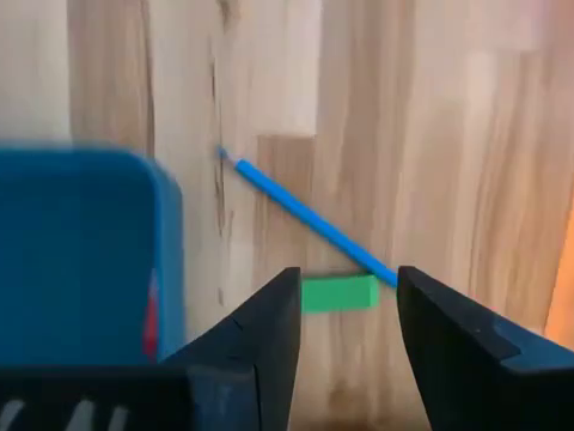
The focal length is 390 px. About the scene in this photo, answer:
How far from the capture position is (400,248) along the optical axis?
23.2 centimetres

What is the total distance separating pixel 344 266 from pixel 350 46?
0.13m

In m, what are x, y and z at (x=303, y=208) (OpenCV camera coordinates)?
(0.010, -0.004, 0.224)

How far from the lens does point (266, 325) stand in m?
0.07

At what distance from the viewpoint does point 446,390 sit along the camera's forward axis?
7.4 centimetres

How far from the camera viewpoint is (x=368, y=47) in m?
0.22

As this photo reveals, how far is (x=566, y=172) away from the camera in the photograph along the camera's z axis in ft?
0.75

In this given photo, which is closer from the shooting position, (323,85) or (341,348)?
(323,85)

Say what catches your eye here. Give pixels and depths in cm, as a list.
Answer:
- blue pen (310,222): 22.5 cm
- green eraser (340,292): 22.9 cm

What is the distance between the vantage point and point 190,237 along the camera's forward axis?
0.23 metres

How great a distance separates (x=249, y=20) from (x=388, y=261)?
158 mm

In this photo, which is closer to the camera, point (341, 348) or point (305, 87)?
point (305, 87)

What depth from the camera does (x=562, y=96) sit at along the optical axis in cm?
22.3

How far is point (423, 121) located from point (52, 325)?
0.24 metres

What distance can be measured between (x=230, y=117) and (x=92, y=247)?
10.5 cm

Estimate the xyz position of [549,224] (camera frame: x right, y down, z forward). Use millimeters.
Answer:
(167, 6, 233)

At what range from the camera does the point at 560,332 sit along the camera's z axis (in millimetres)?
237
